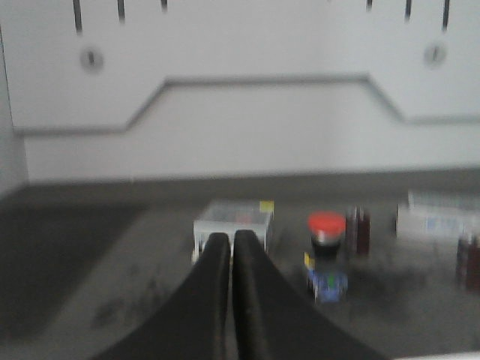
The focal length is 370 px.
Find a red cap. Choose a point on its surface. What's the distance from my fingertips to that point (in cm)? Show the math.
Where the fingertips would meet: at (232, 255), depth ≈ 12.0 cm
Red cap: at (327, 221), depth ≈ 38.4 cm
Forward = object depth - fingertip depth = 38.4 - 12.0 = 26.4 cm
Right of the fingertips ≈ 9.9 cm
Down from the fingertips ≈ 3.1 cm
Total distance = √(forward² + right² + down²) = √(26.4² + 9.9² + 3.1²) = 28.4 cm
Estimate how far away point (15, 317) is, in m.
0.362
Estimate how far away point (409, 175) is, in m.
0.940
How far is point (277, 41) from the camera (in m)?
0.901
